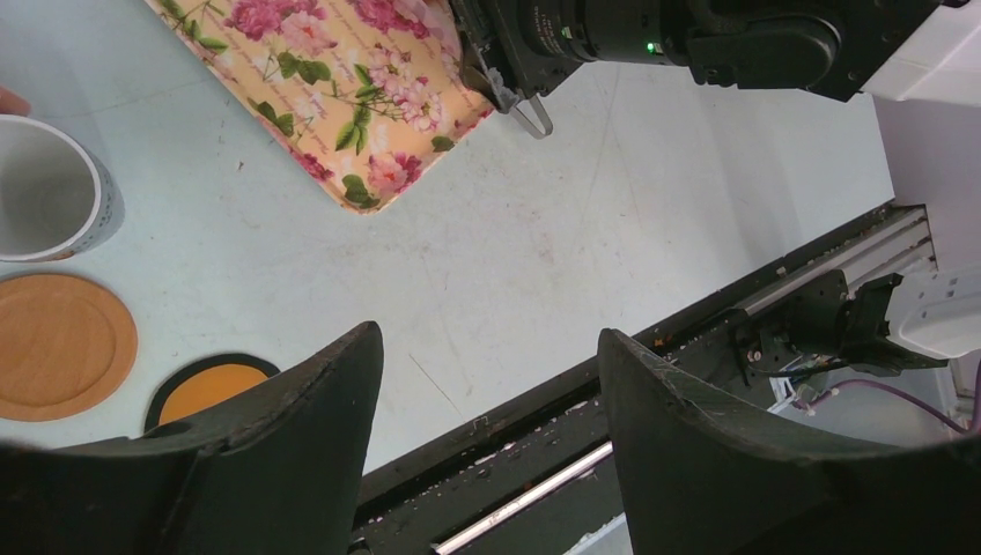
**Question:** Distance between end-effector fingertips and the mug?
**Answer:** 31.2 centimetres from the fingertips.

**Question:** Forward gap along the approach axis between gripper tips and the floral tray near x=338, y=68?
**Answer:** Estimated 27.8 centimetres.

**Question:** lateral delta fingertips to the floral tray
**Answer:** Maybe 11.4 centimetres to the left.

